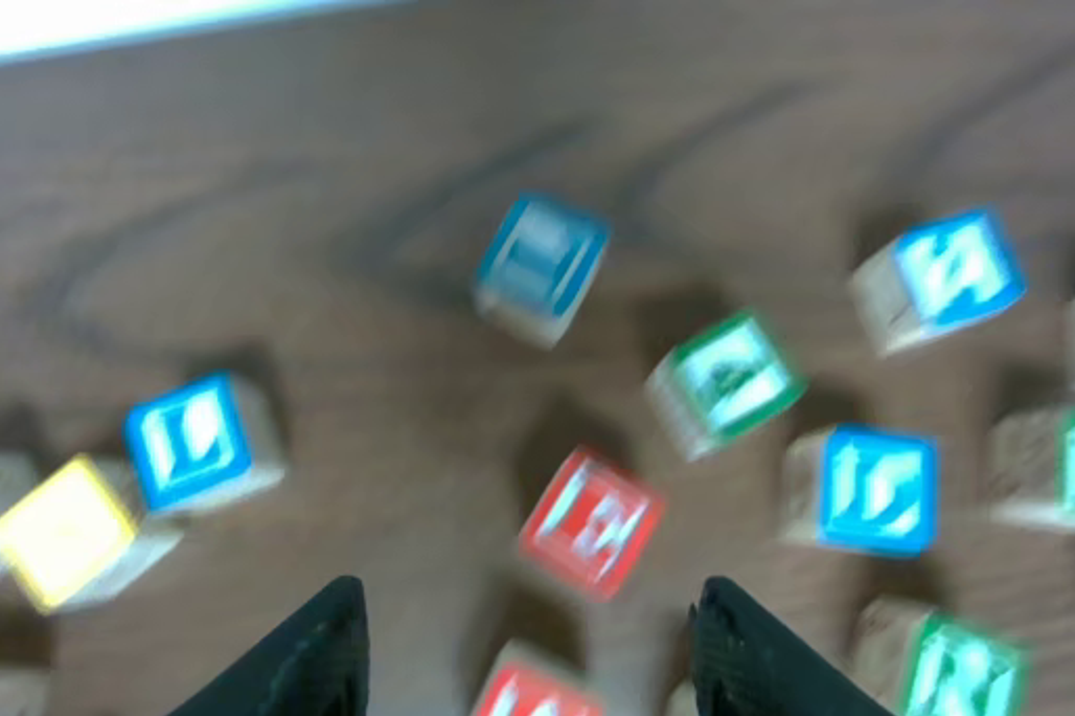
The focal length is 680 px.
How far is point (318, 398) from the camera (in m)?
0.23
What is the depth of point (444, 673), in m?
0.21
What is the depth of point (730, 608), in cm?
8.0
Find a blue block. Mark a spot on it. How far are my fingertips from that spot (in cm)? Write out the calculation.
Where the fingertips would meet: pixel (516, 618), depth ≈ 9.5 cm
Blue block: pixel (879, 463), depth ≈ 19.2 cm
Ahead = object depth - fingertip depth = 19.2 - 9.5 = 9.7 cm
Right of the fingertips ≈ 10.2 cm
Down from the fingertips ≈ -0.9 cm
Total distance = sqrt(ahead^2 + right^2 + down^2) = sqrt(9.7^2 + 10.2^2 + (-0.9)^2) = 14.1 cm
